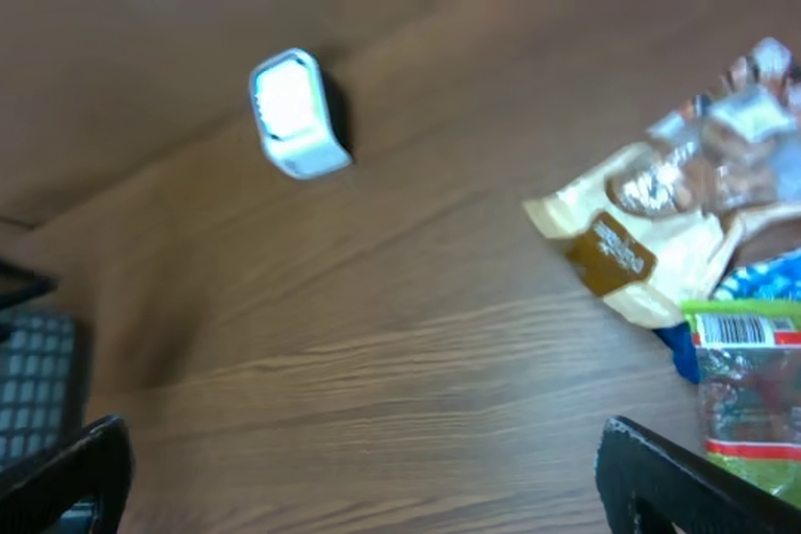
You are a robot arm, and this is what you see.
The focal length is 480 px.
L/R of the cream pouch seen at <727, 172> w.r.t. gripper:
right
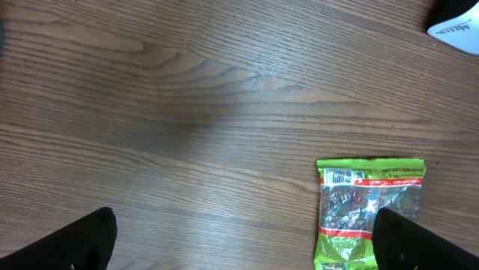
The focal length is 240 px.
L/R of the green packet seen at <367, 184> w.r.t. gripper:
right
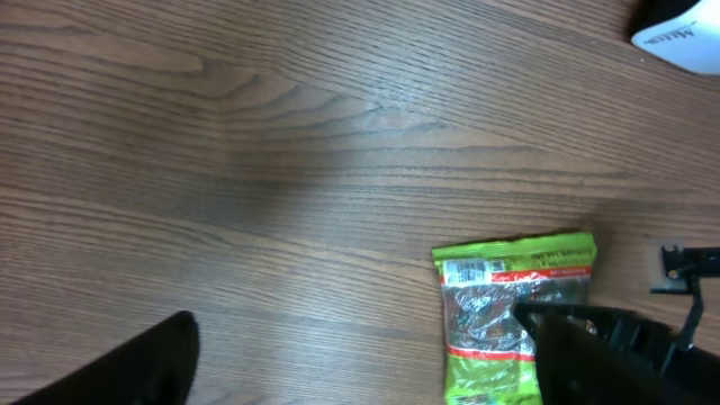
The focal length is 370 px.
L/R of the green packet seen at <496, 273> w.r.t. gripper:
right
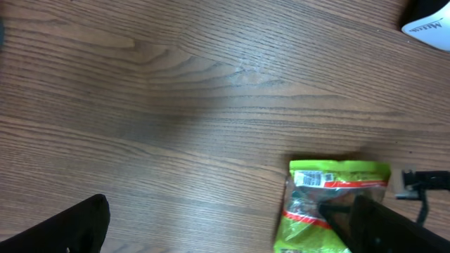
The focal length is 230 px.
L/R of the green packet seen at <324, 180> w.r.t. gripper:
right
